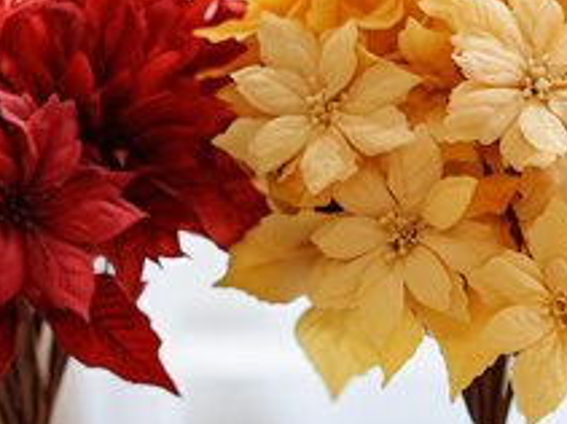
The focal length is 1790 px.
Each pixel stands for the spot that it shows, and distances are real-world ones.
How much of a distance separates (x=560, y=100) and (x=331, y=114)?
0.10 meters

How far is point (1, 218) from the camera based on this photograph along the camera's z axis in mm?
753

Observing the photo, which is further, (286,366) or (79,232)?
(286,366)

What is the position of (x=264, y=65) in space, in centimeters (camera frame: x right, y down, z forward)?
(-1, -6, 79)

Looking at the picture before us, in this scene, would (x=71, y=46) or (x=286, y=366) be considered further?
(x=286, y=366)

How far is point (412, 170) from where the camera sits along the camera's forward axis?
751 mm

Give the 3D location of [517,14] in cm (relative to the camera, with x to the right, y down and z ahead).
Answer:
(10, -8, 74)

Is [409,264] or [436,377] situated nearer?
[409,264]

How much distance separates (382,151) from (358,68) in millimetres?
41

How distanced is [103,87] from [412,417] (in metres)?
0.61

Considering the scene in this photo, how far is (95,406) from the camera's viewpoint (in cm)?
139

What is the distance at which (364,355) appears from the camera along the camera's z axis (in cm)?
80

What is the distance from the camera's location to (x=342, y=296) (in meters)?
0.77

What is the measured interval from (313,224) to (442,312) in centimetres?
7

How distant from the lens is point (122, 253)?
79cm

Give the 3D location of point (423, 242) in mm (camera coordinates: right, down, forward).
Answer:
(58, 13, 749)

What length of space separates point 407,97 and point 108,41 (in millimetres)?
139

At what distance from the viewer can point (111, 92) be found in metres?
0.80

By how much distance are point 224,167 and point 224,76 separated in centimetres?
4

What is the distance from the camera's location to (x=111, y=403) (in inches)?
54.2

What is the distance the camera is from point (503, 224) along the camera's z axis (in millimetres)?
762
